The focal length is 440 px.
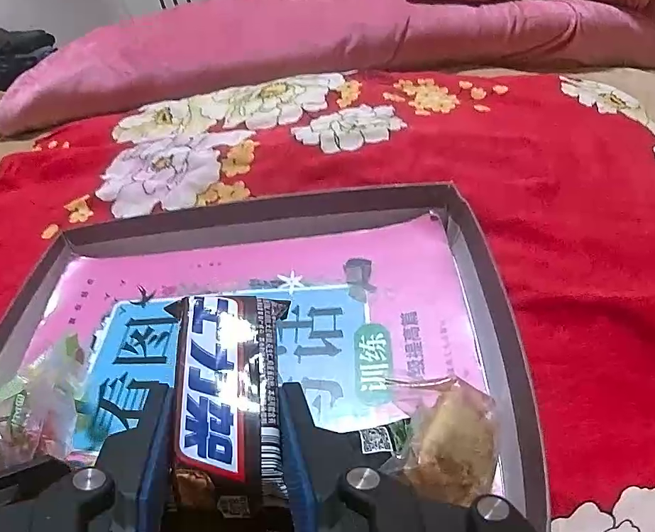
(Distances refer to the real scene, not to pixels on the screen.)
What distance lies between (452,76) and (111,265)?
43.8cm

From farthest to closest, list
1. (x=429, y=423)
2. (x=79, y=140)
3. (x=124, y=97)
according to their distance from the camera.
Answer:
(x=124, y=97) > (x=79, y=140) > (x=429, y=423)

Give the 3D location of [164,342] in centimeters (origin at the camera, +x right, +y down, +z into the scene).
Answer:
(-9.6, 4.6, 24.4)

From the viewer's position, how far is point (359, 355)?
0.23 metres

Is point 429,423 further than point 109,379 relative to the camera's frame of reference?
No

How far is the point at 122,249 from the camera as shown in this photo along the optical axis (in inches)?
12.28

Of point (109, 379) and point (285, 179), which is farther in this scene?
point (285, 179)

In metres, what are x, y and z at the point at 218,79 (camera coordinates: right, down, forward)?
(-0.143, -0.267, 0.565)

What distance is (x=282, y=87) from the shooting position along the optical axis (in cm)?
51.0

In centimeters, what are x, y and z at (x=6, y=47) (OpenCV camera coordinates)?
(-150.8, -113.8, 152.7)

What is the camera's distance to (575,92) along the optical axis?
41.7cm

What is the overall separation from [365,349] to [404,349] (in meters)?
0.02

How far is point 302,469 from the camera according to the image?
0.272 ft

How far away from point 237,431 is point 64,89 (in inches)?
29.16

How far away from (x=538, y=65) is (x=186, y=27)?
1.883 ft

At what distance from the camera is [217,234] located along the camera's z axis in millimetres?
308

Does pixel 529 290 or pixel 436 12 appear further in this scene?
pixel 436 12

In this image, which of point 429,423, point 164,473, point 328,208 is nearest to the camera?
point 164,473

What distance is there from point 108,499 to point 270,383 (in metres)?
0.06

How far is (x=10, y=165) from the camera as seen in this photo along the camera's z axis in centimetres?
47.0

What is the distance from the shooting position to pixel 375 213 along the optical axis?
0.977 feet

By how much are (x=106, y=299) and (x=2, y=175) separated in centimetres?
35.8

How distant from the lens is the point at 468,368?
21.0 cm
